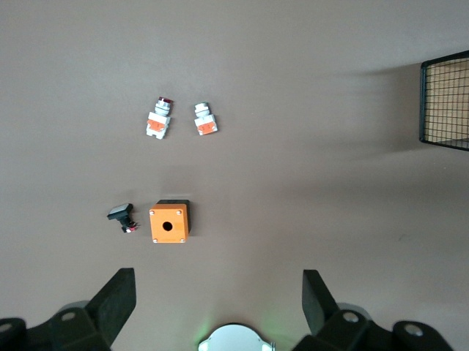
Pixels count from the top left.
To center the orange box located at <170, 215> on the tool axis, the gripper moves 13.0 centimetres left and 5.3 centimetres down.
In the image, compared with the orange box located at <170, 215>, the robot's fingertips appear lower.
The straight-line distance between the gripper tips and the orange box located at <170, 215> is 45.0 centimetres.
